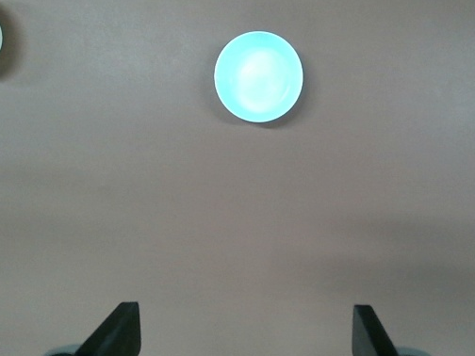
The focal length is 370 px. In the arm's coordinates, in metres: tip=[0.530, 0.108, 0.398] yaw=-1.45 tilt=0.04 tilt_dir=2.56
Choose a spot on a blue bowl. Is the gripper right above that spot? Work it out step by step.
Blue bowl: pixel (257, 68)
Spot straight below the gripper: (270, 182)
Error right in the image ~ -0.015 m
Error up in the image ~ 0.167 m
Image right, in the arm's axes = (cos(yaw), sin(yaw)) = (cos(-1.45), sin(-1.45)) = (0.121, -0.993)
Image up, in the arm's axes = (-sin(yaw), cos(yaw)) = (0.993, 0.121)
Move = error right * image right + error up * image up = -0.015 * (0.121, -0.993) + 0.167 * (0.993, 0.121) = (0.164, 0.035) m
Target = tip + move = (0.530, 0.108) + (0.164, 0.035) = (0.694, 0.143) m
Length of the move = sqrt(0.164**2 + 0.035**2) = 0.168 m
Lined up (within 0.02 m)? 0.168 >= 0.02, so no
